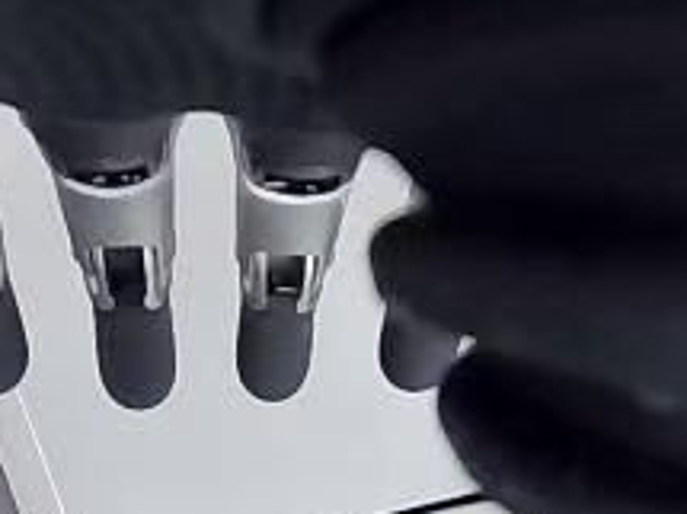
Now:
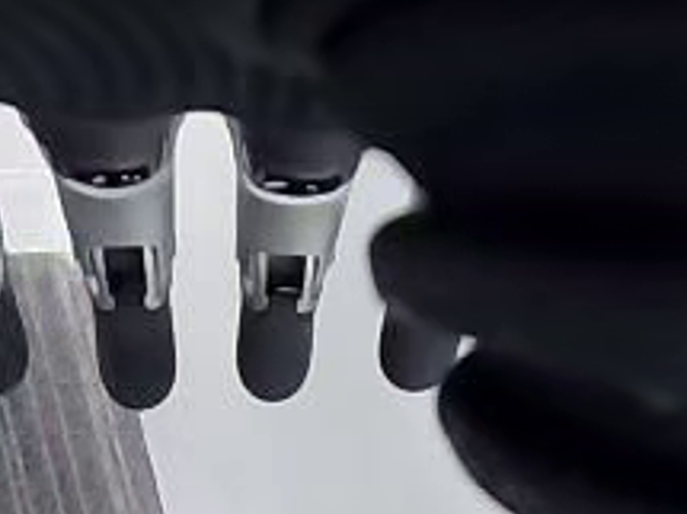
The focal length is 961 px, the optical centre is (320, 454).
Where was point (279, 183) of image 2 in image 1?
on the gripper
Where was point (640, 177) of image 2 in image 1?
on the gripper
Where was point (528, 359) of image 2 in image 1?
on the gripper
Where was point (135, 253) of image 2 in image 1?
on the gripper
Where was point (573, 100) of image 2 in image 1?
on the gripper
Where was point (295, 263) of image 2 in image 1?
on the gripper
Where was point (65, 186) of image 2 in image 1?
on the gripper
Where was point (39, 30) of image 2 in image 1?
on the gripper
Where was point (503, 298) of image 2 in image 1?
on the gripper
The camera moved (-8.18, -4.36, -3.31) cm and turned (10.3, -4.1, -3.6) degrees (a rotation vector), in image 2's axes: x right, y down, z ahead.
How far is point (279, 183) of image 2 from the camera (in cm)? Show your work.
Match in image 1: it moves with the camera, so can't triangulate
Depth by eye ≈ 14.0 cm
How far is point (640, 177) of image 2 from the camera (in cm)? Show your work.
Match in image 1: it moves with the camera, so can't triangulate
Depth by eye ≈ 5.0 cm
